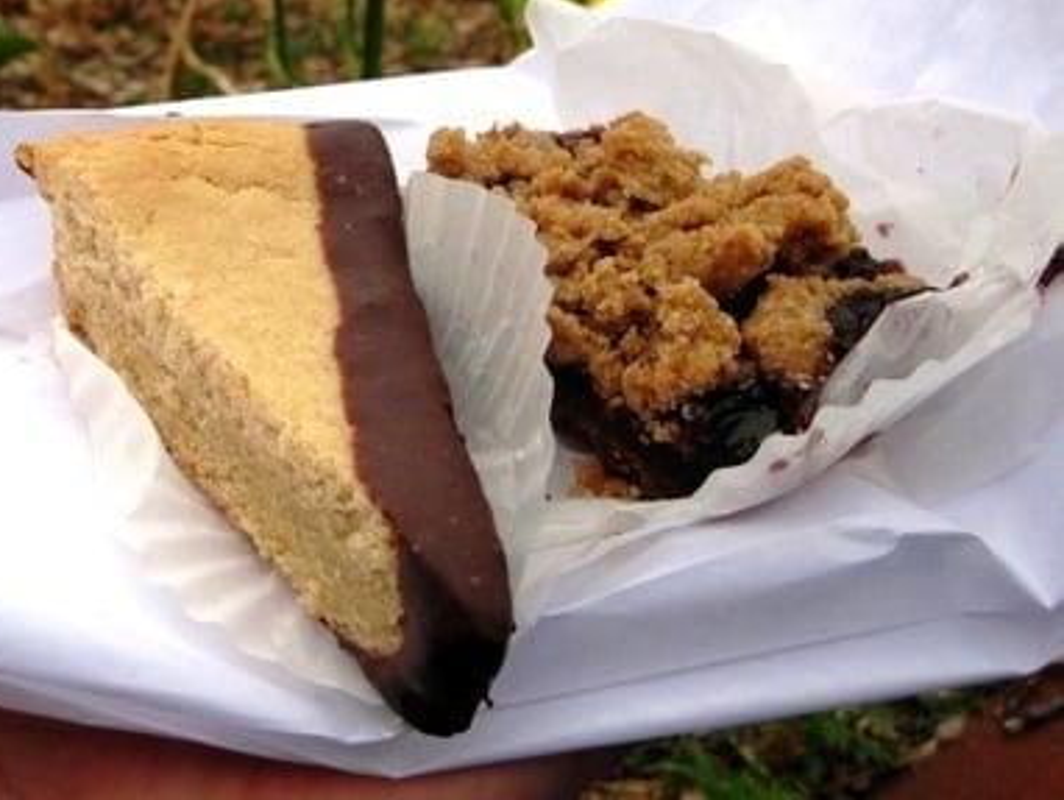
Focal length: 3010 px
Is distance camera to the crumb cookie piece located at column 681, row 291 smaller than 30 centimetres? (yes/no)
no

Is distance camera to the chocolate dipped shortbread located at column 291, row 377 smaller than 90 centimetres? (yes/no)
yes

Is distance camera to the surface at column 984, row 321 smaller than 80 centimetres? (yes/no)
yes

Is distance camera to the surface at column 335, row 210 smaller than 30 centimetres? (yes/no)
no

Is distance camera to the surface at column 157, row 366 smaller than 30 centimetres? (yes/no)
no

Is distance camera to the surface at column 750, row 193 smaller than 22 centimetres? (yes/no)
no

